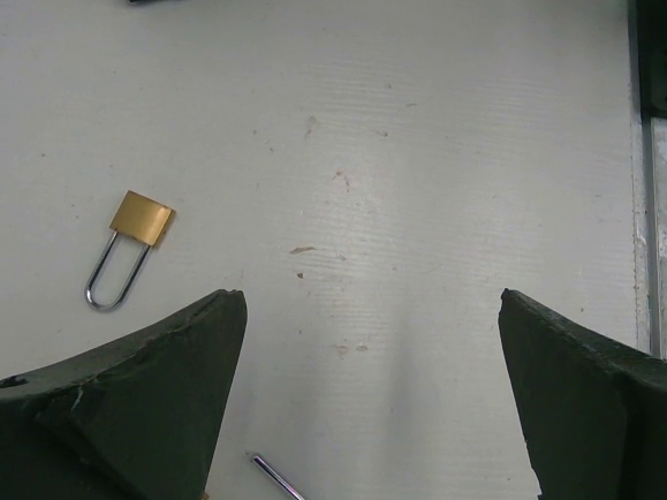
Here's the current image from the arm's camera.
Tallying items from right to left across the image, does the thin key @ (259, 461) get tallied before the small brass padlock @ (142, 219)?
1. no
2. yes
Answer: 2
Of the thin key @ (259, 461) or the small brass padlock @ (142, 219), which would a left-moving sweep hit last?
1. the thin key
2. the small brass padlock
Answer: 2
If this image loads line by line from the top down, which of the small brass padlock @ (142, 219) or the thin key @ (259, 461) appears on screen first?
1. the thin key
2. the small brass padlock
Answer: 2
Sweeping upward from the bottom border of the picture, would the small brass padlock @ (142, 219) be reached after the thin key @ (259, 461)?
1. yes
2. no
Answer: 1
